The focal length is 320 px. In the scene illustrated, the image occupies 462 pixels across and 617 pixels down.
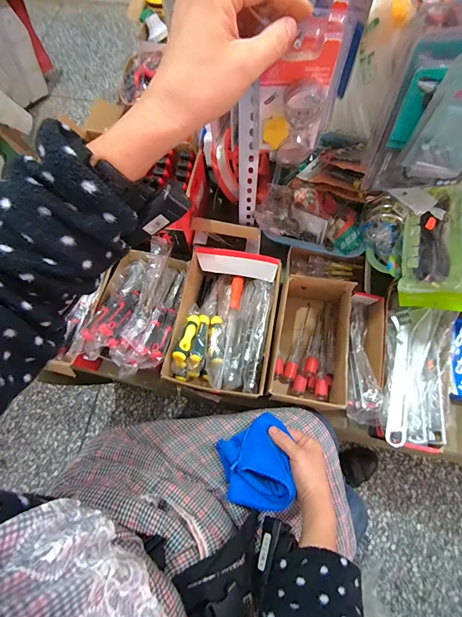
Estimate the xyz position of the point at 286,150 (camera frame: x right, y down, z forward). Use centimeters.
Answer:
(6.0, -17.0, 34.7)

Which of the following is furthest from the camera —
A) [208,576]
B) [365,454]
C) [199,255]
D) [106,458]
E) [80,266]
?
[365,454]

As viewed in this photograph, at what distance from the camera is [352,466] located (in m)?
0.962

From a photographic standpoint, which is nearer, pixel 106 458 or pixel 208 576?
pixel 208 576

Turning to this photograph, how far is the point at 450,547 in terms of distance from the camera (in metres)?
0.904

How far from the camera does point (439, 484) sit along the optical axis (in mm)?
951

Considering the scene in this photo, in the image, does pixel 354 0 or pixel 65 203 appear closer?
pixel 65 203

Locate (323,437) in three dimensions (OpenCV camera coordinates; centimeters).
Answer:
(14.9, 20.8, 52.3)

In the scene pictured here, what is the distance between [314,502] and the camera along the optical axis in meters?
0.421

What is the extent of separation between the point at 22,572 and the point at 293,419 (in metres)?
0.411

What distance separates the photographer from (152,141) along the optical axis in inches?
9.25

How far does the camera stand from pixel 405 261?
1.922 feet

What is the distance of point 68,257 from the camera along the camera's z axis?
0.847 feet

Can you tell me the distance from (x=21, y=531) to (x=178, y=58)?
12.89 inches

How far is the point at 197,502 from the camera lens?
424 millimetres

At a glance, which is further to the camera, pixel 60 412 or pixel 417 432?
pixel 60 412

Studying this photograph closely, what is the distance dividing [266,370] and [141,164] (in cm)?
40.7

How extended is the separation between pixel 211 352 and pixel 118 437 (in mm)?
206

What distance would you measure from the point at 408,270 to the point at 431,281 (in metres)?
0.044

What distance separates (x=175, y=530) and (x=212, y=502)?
0.072 metres

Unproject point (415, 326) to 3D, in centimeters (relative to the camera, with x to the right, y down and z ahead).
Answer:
(34.0, 3.2, 59.6)

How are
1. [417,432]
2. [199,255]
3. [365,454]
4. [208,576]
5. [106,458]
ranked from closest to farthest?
[208,576]
[106,458]
[417,432]
[199,255]
[365,454]

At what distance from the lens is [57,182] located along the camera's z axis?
0.229 meters
